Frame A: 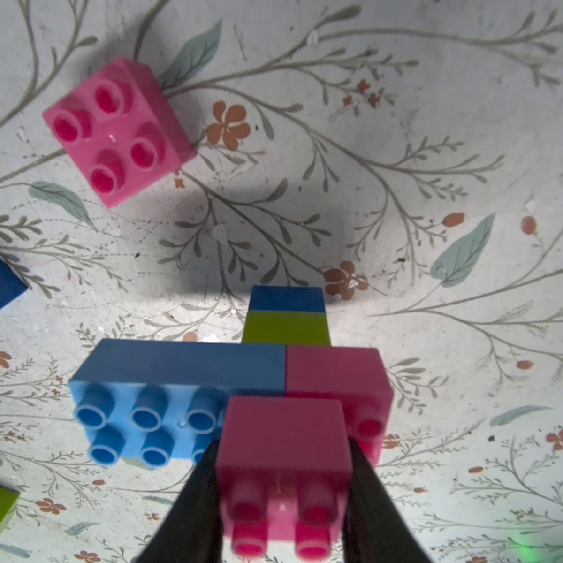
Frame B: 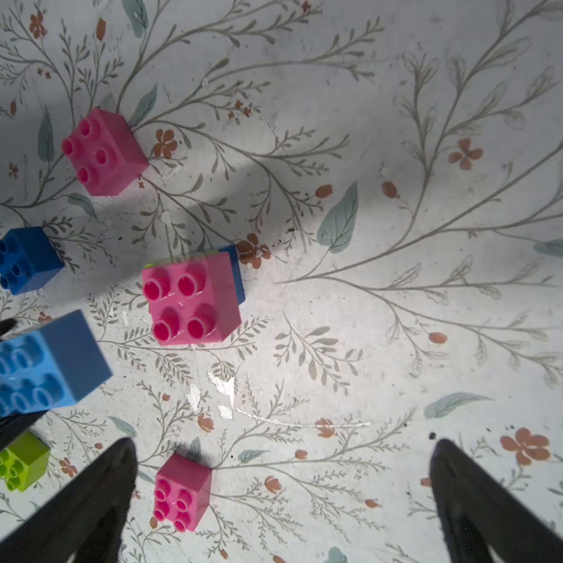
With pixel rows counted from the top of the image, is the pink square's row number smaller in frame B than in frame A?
yes
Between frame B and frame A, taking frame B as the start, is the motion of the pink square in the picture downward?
yes
